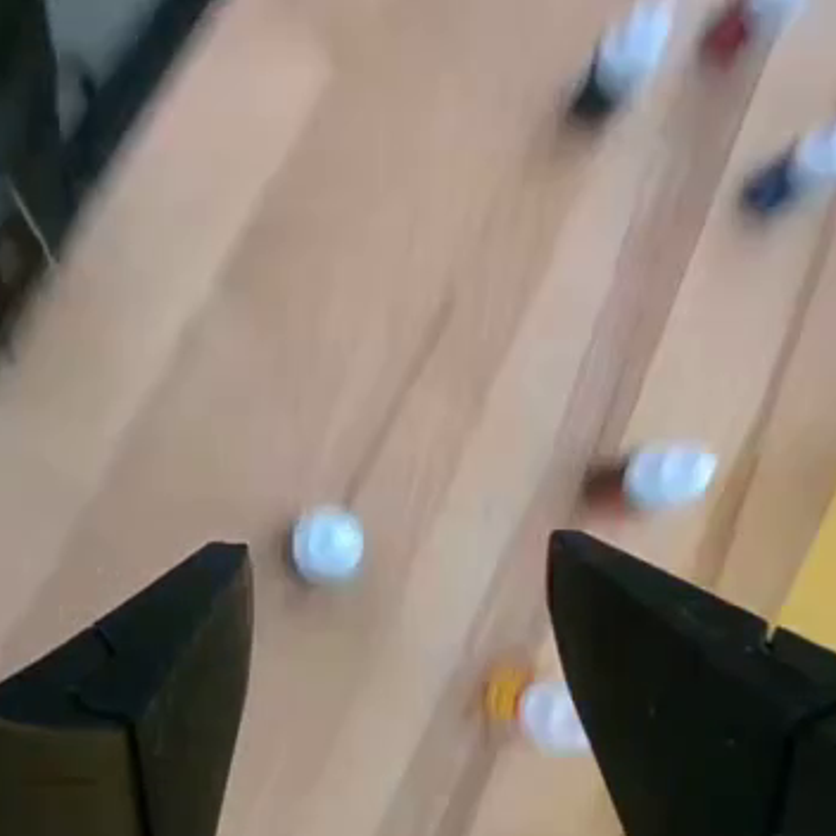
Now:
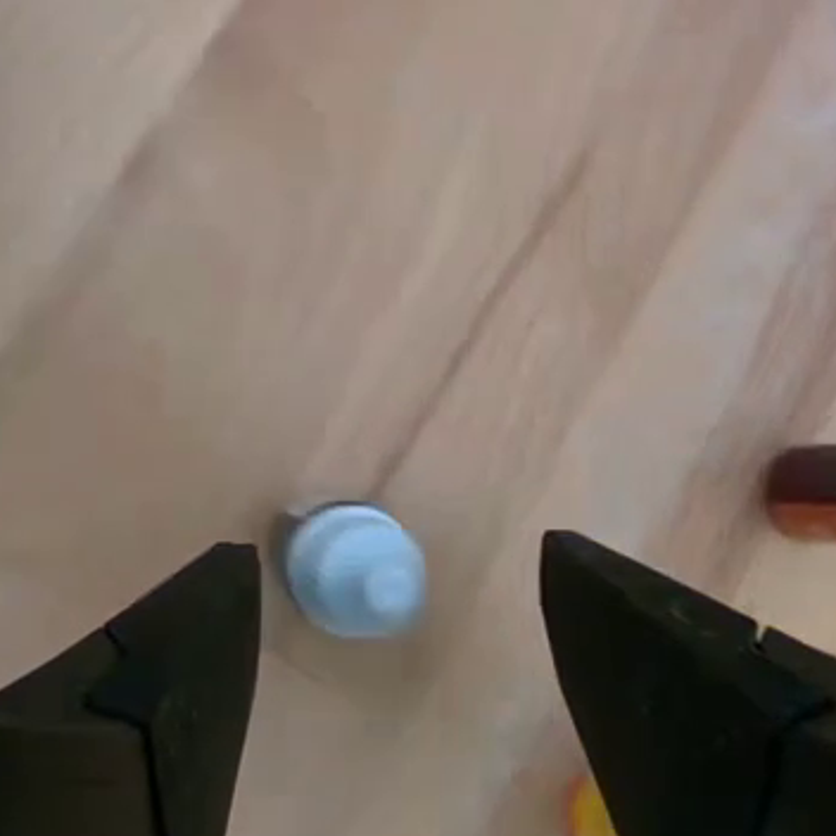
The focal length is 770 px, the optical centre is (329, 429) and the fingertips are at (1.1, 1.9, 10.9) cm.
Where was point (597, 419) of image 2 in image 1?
[474, 455]
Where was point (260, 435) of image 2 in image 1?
[270, 481]
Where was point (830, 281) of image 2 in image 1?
[611, 359]
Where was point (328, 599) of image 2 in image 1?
[318, 568]
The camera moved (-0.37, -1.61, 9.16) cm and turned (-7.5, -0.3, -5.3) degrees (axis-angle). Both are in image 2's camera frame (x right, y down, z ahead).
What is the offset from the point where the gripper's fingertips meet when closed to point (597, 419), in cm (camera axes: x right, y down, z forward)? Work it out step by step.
Same point in image 1: (474, 455)
Lens distortion: small
With the camera's turn undone = (474, 455) rotated by (7.5, 0.3, 5.3) degrees = (480, 368)
Disparity in x = 480 − 597 = -117 px
Pixels from centre = 480 − 329 = 151 px
Depth = (focal length × move right − pixels from centre × move ahead) ÷ disparity = (770 × (-0.37) − 151 × 9.16) ÷ (-117) = (-284.9 − 1383.16) ÷ (-117) = -1668.06 ÷ (-117) = 14.3 cm
Right of the camera = (x − centre x) × depth ÷ focal length = (597 − 329) × 14.3 ÷ 770 = 5.0 cm
Down from the camera = (y − centre y) × depth ÷ focal length = (419 − 429) × 14.3 ÷ 770 = -0.2 cm
From the fingertips = (right, down, depth) − fingertips = (5.0, -0.2, 14.3) − (1.1, 1.9, 10.9) = (3.9, -2.1, 3.4) cm
Between the fingers? no
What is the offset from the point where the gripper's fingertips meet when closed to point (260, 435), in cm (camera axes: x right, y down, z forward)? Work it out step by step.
Same point in image 1: (270, 481)
Lens distortion: small
With the camera's turn undone = (270, 481) rotated by (7.5, 0.3, 5.3) degrees = (274, 375)
Disparity in y = 375 − 435 = -60 px
Pixels from centre = 375 − 429 = -54 px
Depth = (focal length × move down − pixels from centre × move ahead) ÷ disparity = (770 × (-1.61) − (-54) × 9.16) ÷ (-60) = (-1239.7 − (-494.64)) ÷ (-60) = -745.06 ÷ (-60) = 12.4 cm
Right of the camera = (x − centre x) × depth ÷ focal length = (260 − 329) × 12.4 ÷ 770 = -1.1 cm
Down from the camera = (y − centre y) × depth ÷ focal length = (435 − 429) × 12.4 ÷ 770 = 0.1 cm
From the fingertips = (right, down, depth) − fingertips = (-1.1, 0.1, 12.4) − (1.1, 1.9, 10.9) = (-2.2, -1.8, 1.5) cm
Between the fingers? no
